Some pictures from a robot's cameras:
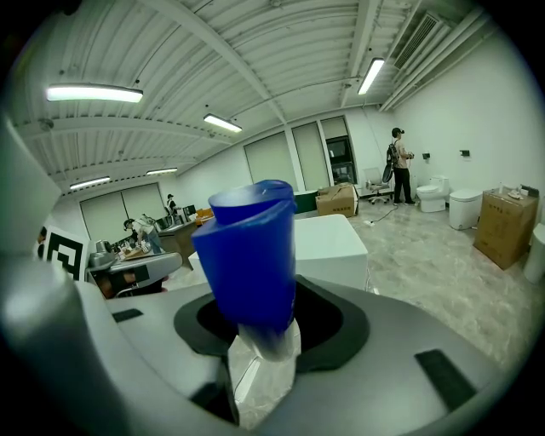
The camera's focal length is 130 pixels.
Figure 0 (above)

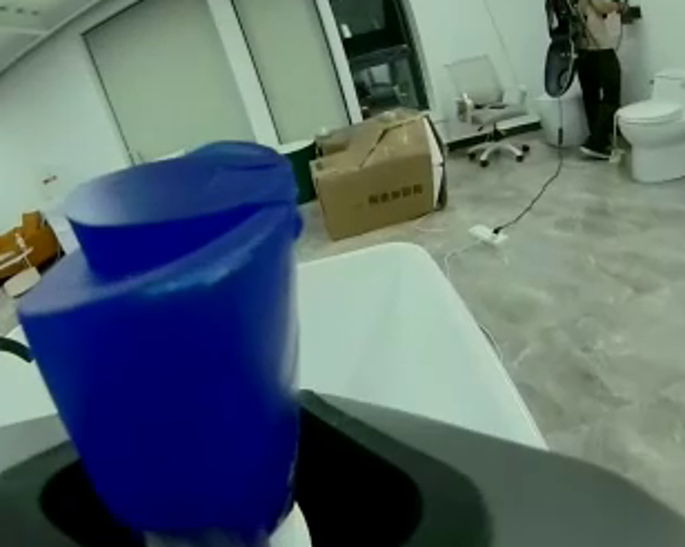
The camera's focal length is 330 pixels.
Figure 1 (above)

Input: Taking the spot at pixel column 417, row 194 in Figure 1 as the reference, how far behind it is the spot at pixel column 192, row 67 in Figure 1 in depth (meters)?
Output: 0.73
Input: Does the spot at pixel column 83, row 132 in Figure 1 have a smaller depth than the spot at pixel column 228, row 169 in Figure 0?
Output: Yes
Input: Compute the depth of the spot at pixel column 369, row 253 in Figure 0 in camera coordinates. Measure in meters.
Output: 1.29
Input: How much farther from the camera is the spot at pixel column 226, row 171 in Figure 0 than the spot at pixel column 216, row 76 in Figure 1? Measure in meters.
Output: 1.64
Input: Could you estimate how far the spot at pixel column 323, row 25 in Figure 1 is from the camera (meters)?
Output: 2.81
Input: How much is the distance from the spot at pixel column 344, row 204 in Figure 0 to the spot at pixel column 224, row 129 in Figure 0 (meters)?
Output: 3.63
